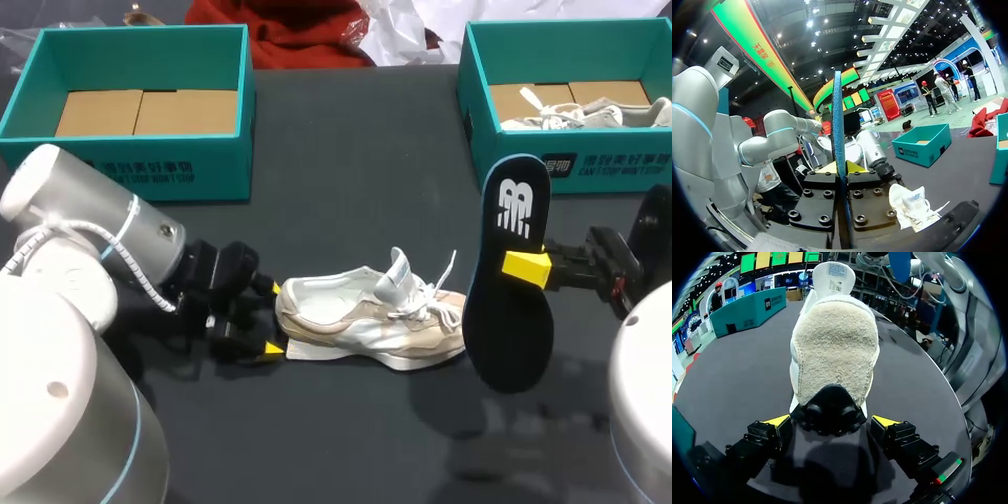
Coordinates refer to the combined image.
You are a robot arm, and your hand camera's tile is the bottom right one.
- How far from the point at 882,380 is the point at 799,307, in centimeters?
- about 58.5cm
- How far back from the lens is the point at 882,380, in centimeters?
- about 18.0cm
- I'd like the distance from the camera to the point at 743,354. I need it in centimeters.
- about 19.9cm
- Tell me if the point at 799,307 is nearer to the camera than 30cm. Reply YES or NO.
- NO
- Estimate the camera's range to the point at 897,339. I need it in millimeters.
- about 323mm
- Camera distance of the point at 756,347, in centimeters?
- about 21.9cm
